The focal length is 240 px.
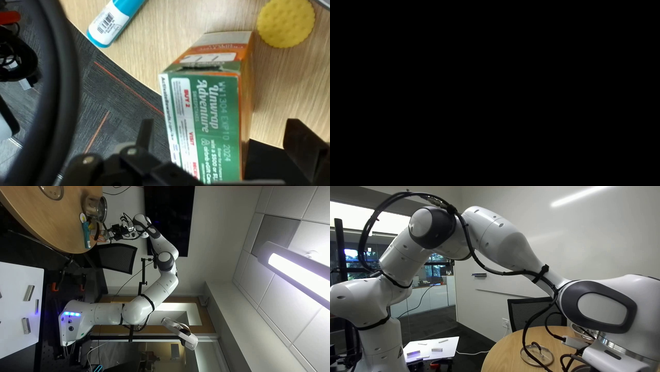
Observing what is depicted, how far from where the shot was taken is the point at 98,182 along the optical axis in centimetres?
10.4

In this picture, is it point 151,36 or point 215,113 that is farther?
point 151,36

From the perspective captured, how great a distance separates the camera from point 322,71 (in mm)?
227

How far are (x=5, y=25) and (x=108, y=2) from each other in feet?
1.27

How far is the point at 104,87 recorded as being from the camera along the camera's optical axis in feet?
4.20

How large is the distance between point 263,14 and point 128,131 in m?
1.21

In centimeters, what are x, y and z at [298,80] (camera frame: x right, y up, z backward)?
(13.3, 1.2, -23.7)

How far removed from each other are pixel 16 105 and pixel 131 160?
67.77 inches

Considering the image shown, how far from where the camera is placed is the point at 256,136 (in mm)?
277

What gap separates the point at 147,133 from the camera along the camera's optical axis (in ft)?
0.44

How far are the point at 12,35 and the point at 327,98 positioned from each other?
592 millimetres

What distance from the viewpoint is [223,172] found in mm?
162

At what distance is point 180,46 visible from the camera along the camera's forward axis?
266 mm

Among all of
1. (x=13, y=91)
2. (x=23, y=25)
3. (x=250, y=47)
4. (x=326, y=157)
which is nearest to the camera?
(x=326, y=157)

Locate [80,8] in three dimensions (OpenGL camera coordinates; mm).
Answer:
(-99, 99, -292)

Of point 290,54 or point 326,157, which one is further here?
point 290,54

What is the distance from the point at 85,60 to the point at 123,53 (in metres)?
1.03

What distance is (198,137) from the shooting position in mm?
158

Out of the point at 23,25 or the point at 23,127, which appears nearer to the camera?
the point at 23,25

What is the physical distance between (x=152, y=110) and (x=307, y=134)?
112.6 cm

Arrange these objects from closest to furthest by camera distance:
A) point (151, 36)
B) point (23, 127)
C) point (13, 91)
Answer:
point (151, 36)
point (13, 91)
point (23, 127)

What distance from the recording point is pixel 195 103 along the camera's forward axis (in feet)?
0.49

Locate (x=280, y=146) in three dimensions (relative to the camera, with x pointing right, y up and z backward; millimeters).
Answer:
(133, -61, -271)
